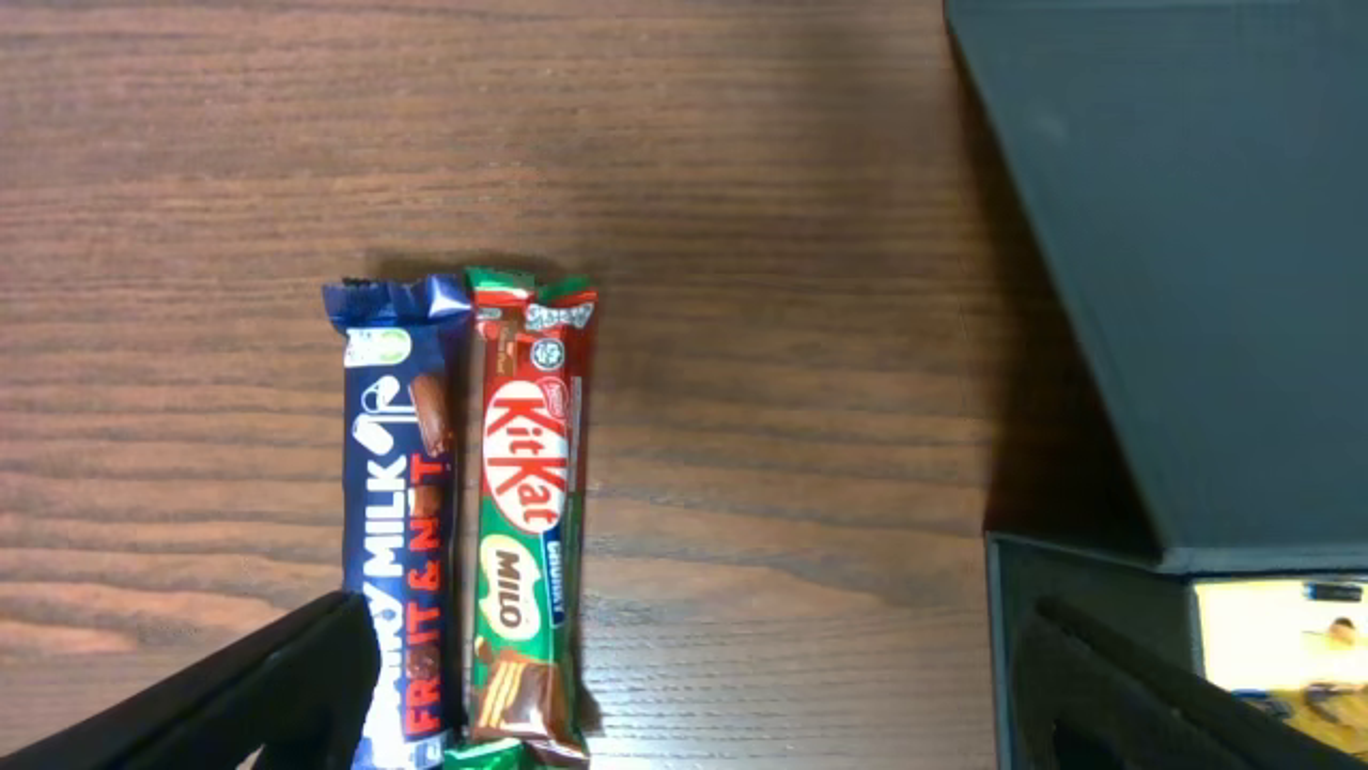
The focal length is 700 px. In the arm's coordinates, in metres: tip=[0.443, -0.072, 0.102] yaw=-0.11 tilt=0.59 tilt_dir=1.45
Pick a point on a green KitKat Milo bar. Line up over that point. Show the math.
Green KitKat Milo bar: at (524, 514)
Where the gripper would land: (679, 548)
Offset right in the image ≈ -0.042 m
Offset up in the image ≈ 0.010 m
Image right, in the arm's axes = (cos(yaw), sin(yaw)) = (cos(-0.11), sin(-0.11)) = (0.994, -0.110)
Image up, in the arm's axes = (-sin(yaw), cos(yaw)) = (0.110, 0.994)
Move = offset right × image right + offset up × image up = -0.042 × (0.994, -0.110) + 0.010 × (0.110, 0.994) = (-0.041, 0.015) m
Goal = tip + move = (0.443, -0.072) + (-0.041, 0.015) = (0.402, -0.057) m
Length of the move = √((-0.041)² + 0.015²) = 0.044 m
Lined up before moving (within 0.02 m)? 0.044 ≥ 0.02, so no
